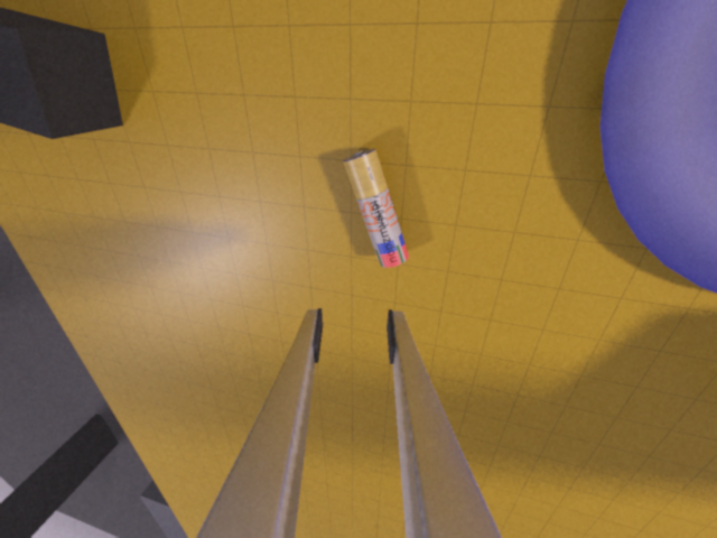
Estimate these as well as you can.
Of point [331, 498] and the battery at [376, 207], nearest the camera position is the battery at [376, 207].
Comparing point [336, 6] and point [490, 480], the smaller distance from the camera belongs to point [336, 6].
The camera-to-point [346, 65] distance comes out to seventeen centimetres.
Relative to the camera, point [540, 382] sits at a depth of twenty-three centimetres.
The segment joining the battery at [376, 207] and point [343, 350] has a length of fourteen centimetres.
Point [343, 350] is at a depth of twenty-seven centimetres.
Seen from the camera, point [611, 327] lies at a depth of twenty centimetres.
